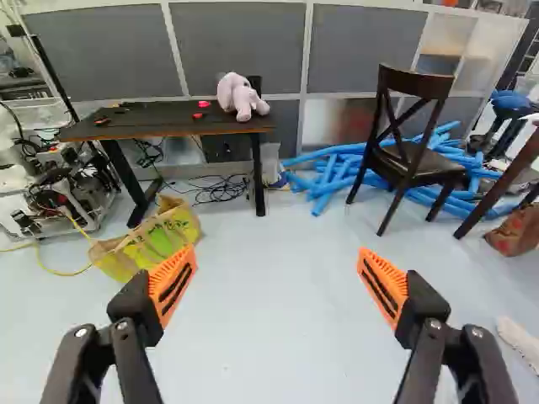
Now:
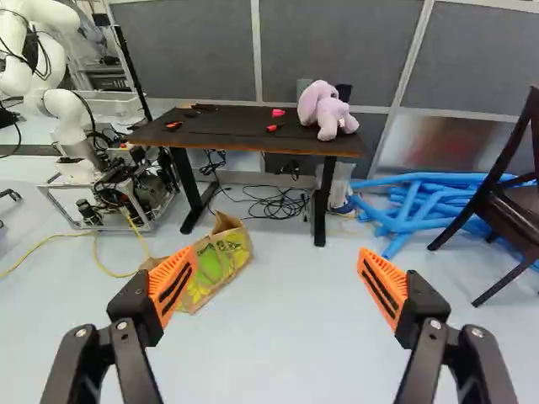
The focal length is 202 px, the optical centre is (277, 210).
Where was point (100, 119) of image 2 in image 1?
[26, 127]
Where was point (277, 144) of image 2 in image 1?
[204, 128]
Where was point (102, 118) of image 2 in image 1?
[27, 125]
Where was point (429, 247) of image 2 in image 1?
[347, 202]
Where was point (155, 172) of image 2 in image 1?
[91, 175]
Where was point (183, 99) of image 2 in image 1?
[110, 100]
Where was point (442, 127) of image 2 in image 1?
[345, 107]
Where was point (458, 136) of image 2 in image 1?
[356, 113]
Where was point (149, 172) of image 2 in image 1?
[85, 174]
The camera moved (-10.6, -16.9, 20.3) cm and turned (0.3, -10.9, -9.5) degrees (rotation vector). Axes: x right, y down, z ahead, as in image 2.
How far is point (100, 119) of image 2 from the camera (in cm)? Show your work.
Same point in image 1: (26, 127)
Lens distortion: too large to triangulate
Depth ≈ 112.3 cm
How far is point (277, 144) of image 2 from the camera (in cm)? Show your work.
Same point in image 1: (204, 128)
Lens distortion: small
Without the rotation = (204, 128) rotated by (-0.3, 10.9, 9.5) degrees = (259, 125)
Shift in y = 125 - 144 = -19 px
Pixels from centre = 125 - 210 = -85 px
Depth = (focal length × move down - pixels from centre × move ahead) / shift = (202 × (-16.9) - (-85) × 20.3) / (-19) = (-3413.8 - (-1725.5)) / (-19) = -1688.3 / (-19) = 88.9 cm
